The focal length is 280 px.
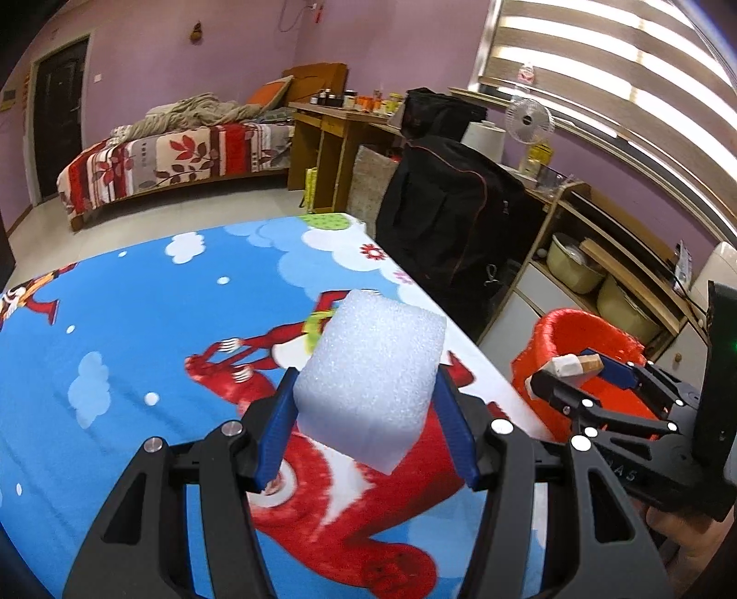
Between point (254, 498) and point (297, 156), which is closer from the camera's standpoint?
point (254, 498)

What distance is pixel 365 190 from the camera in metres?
1.298

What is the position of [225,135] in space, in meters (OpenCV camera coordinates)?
(-0.994, -1.169, 1.550)

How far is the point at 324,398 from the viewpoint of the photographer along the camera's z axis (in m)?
0.094

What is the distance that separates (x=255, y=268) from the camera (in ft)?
1.054

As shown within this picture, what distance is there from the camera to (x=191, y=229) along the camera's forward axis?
1453 millimetres

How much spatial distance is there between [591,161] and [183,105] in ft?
10.336

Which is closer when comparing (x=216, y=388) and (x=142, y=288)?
(x=216, y=388)

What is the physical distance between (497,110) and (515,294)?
32.19 inches

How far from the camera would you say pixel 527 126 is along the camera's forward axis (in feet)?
2.138

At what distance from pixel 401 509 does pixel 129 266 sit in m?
0.409

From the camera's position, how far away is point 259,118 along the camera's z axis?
1.998m

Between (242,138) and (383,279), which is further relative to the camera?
(242,138)

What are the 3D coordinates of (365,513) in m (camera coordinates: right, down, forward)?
(-0.001, 0.138, 0.150)

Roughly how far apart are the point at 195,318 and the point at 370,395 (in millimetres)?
229

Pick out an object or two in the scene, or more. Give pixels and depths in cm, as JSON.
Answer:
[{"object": "carton", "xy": [571, 367], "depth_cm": 15.2}, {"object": "red bin", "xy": [581, 337], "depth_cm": 34.2}, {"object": "bed", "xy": [175, 157], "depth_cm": 142.7}, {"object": "desk", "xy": [332, 134], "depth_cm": 139.2}, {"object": "white foam block", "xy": [373, 383], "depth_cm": 9.8}]

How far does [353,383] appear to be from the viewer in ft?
0.320

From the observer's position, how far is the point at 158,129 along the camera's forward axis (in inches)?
59.79
